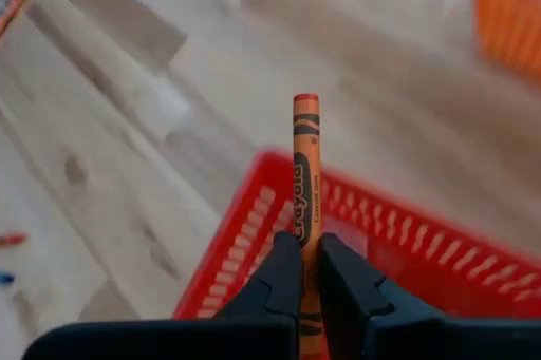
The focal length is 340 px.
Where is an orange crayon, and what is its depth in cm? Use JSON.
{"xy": [308, 116], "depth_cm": 10.3}
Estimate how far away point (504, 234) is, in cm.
17.4
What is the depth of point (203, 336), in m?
0.034
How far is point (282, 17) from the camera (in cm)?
25.6
